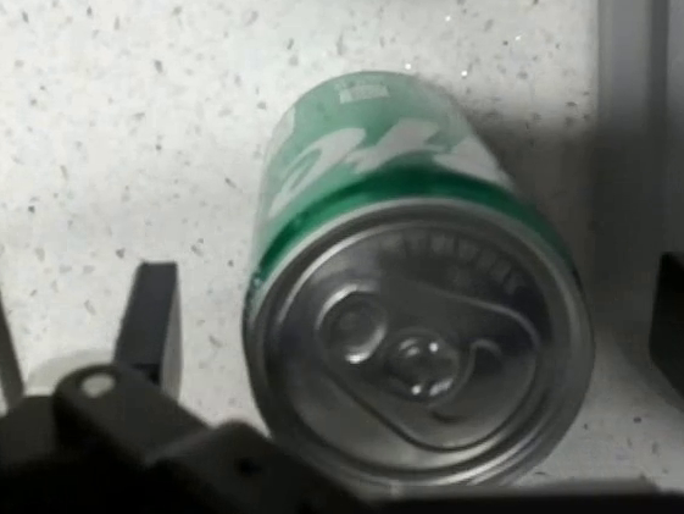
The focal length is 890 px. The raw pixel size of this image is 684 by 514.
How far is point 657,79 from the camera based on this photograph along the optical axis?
226mm

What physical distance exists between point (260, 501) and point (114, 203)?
166 millimetres

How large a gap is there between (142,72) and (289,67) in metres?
0.04

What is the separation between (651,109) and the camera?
227 millimetres

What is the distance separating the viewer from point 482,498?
0.10 meters

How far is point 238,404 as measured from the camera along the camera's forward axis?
0.26 m

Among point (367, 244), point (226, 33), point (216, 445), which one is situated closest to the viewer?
point (216, 445)

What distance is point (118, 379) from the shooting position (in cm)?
11.4

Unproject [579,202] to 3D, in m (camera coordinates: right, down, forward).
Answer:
(0.063, -0.015, 0.244)

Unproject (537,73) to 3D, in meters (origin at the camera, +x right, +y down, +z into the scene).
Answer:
(0.049, -0.047, 0.231)

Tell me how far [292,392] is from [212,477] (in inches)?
2.20

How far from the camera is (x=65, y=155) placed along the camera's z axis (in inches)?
9.19

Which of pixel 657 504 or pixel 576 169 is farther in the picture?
pixel 576 169

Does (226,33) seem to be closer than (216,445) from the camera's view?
No

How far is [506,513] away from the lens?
0.312 feet

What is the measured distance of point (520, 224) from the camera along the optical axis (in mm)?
136

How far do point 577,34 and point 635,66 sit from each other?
2.1 centimetres

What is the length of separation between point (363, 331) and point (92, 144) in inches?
4.83

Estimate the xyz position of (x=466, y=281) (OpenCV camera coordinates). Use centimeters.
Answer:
(1.9, 0.4, 13.8)

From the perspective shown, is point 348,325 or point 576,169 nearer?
point 348,325

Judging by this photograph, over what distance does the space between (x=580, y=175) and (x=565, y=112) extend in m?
0.02

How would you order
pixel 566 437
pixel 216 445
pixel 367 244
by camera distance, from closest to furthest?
pixel 216 445, pixel 367 244, pixel 566 437

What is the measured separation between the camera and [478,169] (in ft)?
0.49
